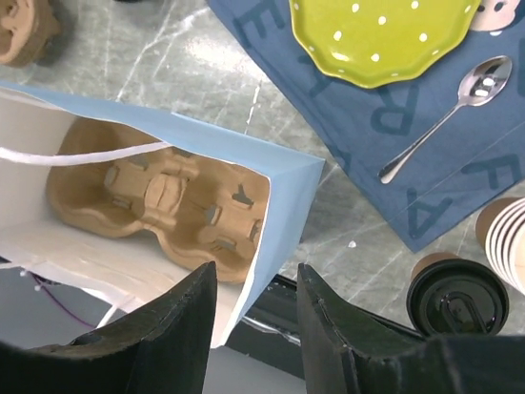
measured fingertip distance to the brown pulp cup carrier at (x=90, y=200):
26.5 cm
